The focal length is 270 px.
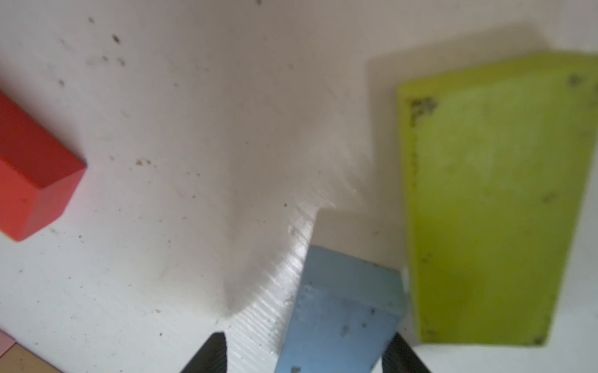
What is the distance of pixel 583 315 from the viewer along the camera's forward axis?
7.8cm

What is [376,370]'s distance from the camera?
0.102 metres

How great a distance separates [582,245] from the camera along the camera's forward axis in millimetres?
70

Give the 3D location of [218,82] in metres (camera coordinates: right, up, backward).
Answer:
(-0.020, 0.024, -0.069)

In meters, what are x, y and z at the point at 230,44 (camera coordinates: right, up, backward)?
(-0.016, 0.031, -0.065)

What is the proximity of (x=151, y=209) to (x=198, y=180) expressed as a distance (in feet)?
0.072

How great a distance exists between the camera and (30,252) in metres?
0.108

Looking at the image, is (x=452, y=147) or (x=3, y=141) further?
(x=3, y=141)

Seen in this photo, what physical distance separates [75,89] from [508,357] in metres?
0.155

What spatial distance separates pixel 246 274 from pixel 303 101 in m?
0.059

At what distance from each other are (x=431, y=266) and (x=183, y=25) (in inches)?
3.09

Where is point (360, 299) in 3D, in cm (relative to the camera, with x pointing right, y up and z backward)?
(1.6, -2.8, -7.1)

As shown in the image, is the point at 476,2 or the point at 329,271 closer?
the point at 476,2

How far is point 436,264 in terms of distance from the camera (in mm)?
62

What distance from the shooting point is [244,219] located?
0.085 m

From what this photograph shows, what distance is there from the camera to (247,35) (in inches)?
2.50

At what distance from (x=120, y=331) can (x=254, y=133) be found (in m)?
0.114

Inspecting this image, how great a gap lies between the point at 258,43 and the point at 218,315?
0.091 meters

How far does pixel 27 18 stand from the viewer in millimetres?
70

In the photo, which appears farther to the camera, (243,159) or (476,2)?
(243,159)

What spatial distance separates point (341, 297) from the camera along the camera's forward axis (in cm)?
7.1
